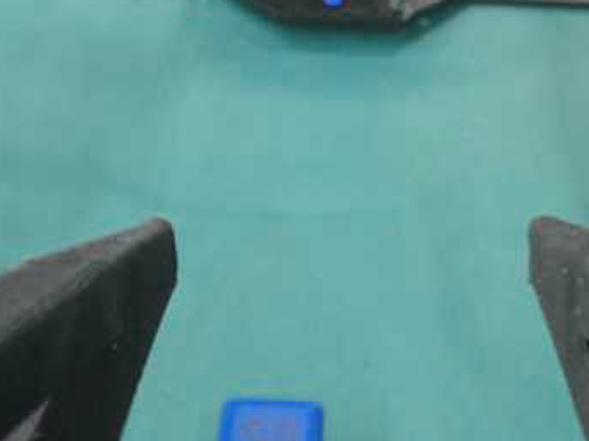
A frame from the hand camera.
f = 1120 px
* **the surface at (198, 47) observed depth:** 69.2 cm.
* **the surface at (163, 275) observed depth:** 15.6 cm.
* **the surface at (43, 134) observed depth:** 61.3 cm.
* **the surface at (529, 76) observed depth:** 68.4 cm.
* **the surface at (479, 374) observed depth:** 50.1 cm.
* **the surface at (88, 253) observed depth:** 13.5 cm.
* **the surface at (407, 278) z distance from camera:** 54.5 cm.
